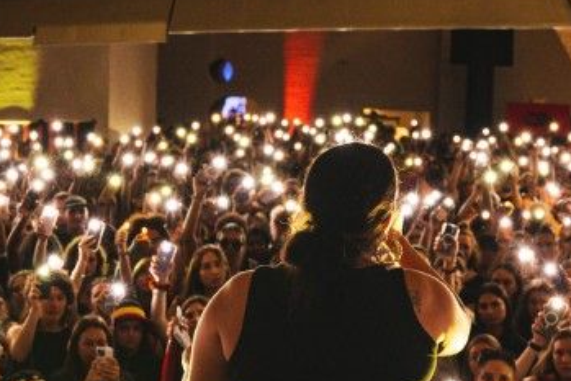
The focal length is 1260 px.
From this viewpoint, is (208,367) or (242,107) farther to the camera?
(242,107)

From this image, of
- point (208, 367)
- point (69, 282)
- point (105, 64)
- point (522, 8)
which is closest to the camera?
point (208, 367)

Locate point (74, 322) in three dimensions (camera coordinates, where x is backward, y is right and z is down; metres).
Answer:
(-7.77, -1.30, 0.82)

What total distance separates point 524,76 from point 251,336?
105 feet

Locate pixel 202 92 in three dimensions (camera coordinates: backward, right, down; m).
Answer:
(-34.01, -2.24, -2.64)

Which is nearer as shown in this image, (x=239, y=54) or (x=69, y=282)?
(x=69, y=282)

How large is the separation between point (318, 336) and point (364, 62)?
3162 centimetres

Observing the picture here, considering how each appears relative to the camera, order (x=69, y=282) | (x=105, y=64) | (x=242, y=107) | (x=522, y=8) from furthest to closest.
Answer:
1. (x=242, y=107)
2. (x=105, y=64)
3. (x=69, y=282)
4. (x=522, y=8)

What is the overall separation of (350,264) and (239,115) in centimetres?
2692

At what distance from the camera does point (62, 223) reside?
11.2 meters

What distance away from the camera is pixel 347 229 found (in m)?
2.54

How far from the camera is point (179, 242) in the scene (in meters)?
9.93

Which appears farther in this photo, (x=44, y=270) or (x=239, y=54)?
(x=239, y=54)

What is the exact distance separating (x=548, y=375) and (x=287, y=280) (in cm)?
421

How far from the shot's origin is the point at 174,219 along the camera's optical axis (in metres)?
10.7

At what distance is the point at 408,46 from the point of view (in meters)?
33.8

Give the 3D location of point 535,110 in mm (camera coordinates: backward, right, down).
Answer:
(-32441, 6480, -2077)

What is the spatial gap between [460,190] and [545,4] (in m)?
11.8

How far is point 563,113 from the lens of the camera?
32.2 metres

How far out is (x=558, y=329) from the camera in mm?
6509

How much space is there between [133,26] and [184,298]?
14.6 ft

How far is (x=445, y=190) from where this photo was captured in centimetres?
1549

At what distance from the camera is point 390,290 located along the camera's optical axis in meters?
2.54
